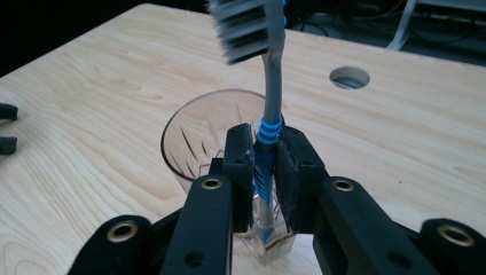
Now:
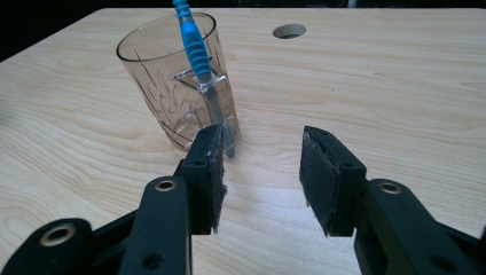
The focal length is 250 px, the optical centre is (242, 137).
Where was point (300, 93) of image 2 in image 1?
[360, 177]
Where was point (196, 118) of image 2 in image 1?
hidden
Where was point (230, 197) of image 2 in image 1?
out of view
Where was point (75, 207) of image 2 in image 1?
out of view
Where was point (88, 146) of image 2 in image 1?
[117, 196]
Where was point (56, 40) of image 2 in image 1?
[95, 38]
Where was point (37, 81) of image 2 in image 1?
[72, 91]
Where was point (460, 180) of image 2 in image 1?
out of view
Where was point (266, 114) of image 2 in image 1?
hidden
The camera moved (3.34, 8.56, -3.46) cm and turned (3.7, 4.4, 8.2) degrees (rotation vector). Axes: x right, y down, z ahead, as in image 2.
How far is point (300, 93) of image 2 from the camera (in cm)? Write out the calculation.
Match in image 1: (360, 177)
Lens distortion: small
With the camera's turn undone = (360, 177) rotated by (-3.7, -4.4, -8.2) degrees = (344, 176)
Parallax in y = 176 - 93 = 83 px
Pixels from centre = 176 - 137 = 39 px
Depth = (focal length · move down - pixels from centre · move ahead) / parallax = (250 · 8.56 - 39 · (-3.46)) / 83 = (2140 - (-134.94)) / 83 = 2274.94 / 83 = 27.4 cm
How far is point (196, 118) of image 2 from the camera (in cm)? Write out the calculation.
Match in image 1: hidden, so can't triangulate
Depth ≈ 20.6 cm
